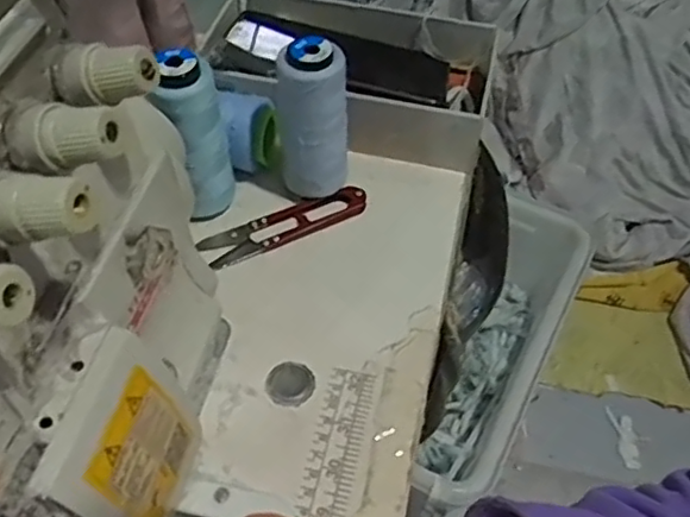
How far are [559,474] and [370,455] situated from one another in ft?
3.101

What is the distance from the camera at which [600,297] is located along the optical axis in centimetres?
139.7

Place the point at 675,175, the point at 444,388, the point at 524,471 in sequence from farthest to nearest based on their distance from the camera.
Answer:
the point at 675,175
the point at 524,471
the point at 444,388

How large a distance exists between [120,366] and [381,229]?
0.227m

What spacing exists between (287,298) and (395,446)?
0.110 meters

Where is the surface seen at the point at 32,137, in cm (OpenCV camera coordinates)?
(-9.9, -3.8, 22.8)

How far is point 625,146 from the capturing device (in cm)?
142.1

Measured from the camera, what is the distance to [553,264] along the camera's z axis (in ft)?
3.587

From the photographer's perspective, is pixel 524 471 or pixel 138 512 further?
pixel 524 471

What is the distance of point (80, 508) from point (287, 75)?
0.251 m

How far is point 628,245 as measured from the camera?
138.9 cm

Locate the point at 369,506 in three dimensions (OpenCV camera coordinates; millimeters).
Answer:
(12, 123, 359)

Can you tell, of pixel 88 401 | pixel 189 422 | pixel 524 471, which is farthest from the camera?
pixel 524 471

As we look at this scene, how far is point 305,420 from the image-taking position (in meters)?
0.390

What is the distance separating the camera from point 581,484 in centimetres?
121.2

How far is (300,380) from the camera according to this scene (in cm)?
40.3

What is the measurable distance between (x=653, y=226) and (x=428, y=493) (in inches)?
34.12

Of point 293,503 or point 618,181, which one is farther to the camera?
point 618,181

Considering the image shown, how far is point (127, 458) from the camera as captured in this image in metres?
0.289

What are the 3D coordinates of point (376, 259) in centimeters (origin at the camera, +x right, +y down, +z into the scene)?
(2.0, 0.1, 46.1)

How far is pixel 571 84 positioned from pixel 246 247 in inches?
48.07

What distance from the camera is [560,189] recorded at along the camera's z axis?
4.653 feet

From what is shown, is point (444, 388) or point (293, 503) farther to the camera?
point (444, 388)
